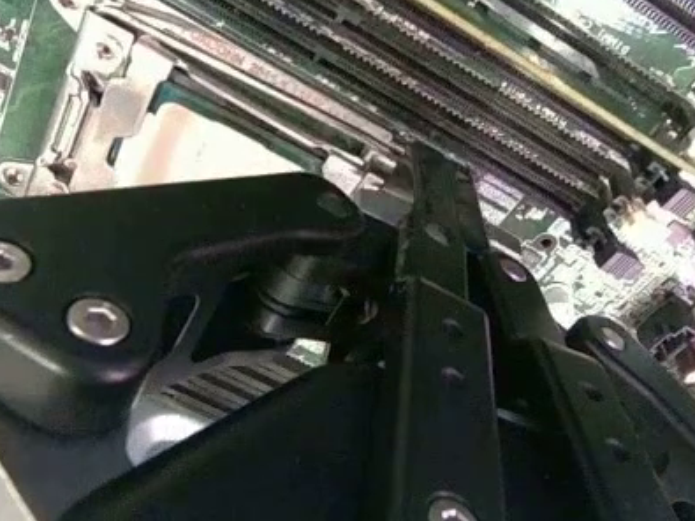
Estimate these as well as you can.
### Depth reading at the point at <468, 384> in inches? No need to be exact.
Around 3 inches.

### Depth reading at the point at <493, 138> in inches? No need to be exact.
Around 6 inches.

### Depth reading at the point at <229, 231> in inches? No need to be exact.
Around 4 inches.

### Depth reading at the point at <426, 226> in inches? No need to be exact.
Around 5 inches.

